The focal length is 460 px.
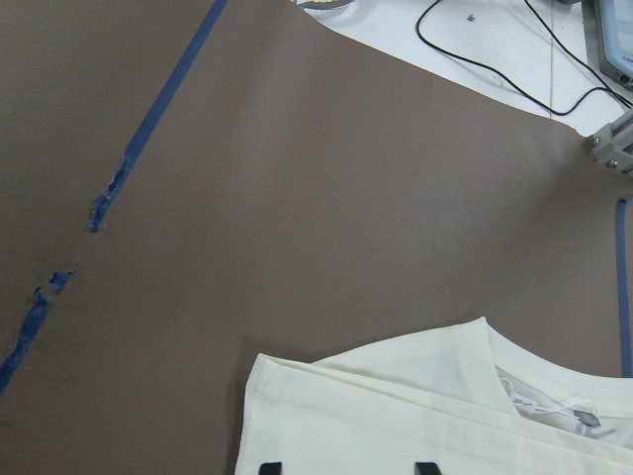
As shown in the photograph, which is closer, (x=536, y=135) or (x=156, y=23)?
(x=156, y=23)

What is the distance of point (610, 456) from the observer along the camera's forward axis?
0.316m

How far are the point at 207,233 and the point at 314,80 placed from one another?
0.167 metres

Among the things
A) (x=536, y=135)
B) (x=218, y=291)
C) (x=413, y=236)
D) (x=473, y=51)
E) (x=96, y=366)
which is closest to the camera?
(x=96, y=366)

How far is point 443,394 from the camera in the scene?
11.89 inches

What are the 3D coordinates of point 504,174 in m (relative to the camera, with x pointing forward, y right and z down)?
(0.400, 0.163, -0.057)

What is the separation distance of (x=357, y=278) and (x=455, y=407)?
10.5 cm

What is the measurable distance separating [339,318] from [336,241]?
55mm

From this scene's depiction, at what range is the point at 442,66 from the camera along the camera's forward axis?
594mm

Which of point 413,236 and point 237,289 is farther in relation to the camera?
point 413,236

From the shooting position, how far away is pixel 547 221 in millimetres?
391

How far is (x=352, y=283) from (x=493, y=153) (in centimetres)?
19.1

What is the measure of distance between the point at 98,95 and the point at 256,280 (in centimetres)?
17.5

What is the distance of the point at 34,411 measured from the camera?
0.238 metres

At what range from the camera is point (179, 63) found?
0.356 meters

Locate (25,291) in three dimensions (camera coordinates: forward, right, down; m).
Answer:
(0.261, -0.166, 0.029)

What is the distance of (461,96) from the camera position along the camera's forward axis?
0.426m

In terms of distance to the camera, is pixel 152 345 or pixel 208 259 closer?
pixel 152 345

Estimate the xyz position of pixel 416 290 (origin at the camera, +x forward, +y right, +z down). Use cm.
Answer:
(32.9, 7.1, 3.6)

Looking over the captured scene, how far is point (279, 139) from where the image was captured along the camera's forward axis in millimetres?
352

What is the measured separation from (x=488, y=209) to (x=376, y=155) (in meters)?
0.103

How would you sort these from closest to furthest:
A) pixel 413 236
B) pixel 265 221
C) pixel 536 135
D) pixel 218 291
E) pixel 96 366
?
1. pixel 96 366
2. pixel 218 291
3. pixel 265 221
4. pixel 413 236
5. pixel 536 135

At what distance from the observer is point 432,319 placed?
1.059ft
